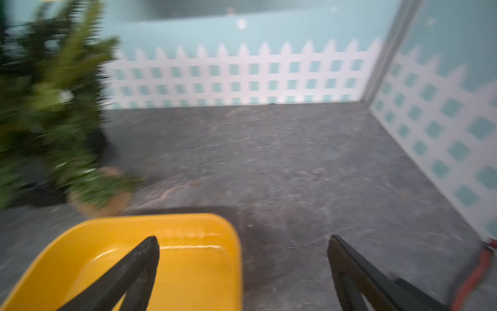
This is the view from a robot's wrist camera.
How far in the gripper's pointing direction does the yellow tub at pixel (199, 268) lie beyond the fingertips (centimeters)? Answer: 9 centimeters.
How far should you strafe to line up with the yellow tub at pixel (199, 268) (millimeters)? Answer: Left 66 millimeters.
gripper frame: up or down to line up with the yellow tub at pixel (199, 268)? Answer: Down.
